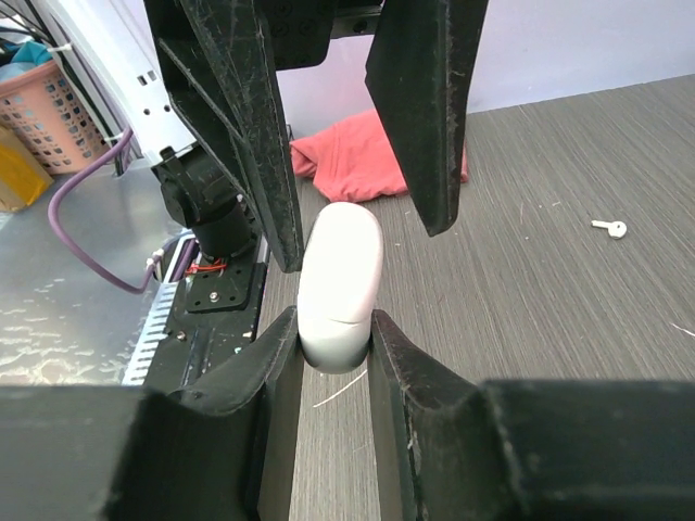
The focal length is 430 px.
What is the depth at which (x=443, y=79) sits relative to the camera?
0.394 feet

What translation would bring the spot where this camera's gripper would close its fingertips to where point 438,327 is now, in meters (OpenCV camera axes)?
(0.091, 0.039, 0.242)

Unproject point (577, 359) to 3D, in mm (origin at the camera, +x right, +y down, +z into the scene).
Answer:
(191, 77, 343)

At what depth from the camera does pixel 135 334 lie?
17.96 inches

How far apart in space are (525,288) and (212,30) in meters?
0.375

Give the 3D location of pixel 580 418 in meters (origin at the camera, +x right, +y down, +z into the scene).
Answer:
(0.018, 0.012, 0.032)

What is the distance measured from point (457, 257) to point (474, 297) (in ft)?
0.183

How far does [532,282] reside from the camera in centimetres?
40.5

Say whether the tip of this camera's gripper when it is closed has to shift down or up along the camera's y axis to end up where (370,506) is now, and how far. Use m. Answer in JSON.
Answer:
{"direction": "down", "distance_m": 0.151}

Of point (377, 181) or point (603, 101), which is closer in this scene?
point (377, 181)

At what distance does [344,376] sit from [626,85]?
659mm

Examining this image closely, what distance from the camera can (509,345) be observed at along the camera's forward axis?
1.192 feet

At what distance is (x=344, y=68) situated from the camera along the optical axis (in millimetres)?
676

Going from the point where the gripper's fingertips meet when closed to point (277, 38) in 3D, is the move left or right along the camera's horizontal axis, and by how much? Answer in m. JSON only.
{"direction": "left", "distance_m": 0.020}

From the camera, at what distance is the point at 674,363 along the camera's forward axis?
32.6cm

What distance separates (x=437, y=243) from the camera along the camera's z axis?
46.8 cm

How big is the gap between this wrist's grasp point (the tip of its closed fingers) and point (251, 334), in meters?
0.296

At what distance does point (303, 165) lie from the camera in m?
0.585

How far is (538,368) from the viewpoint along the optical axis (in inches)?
13.54

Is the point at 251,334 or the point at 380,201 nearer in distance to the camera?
the point at 251,334

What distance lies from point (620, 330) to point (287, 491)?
351mm

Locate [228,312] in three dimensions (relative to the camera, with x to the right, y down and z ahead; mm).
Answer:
(-120, 50, 453)

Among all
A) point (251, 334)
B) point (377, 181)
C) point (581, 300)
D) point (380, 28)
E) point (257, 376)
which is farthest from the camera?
point (377, 181)

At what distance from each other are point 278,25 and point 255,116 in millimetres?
53

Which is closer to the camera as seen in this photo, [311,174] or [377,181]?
[377,181]

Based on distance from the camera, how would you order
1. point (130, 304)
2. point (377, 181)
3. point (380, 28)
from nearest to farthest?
1. point (380, 28)
2. point (130, 304)
3. point (377, 181)
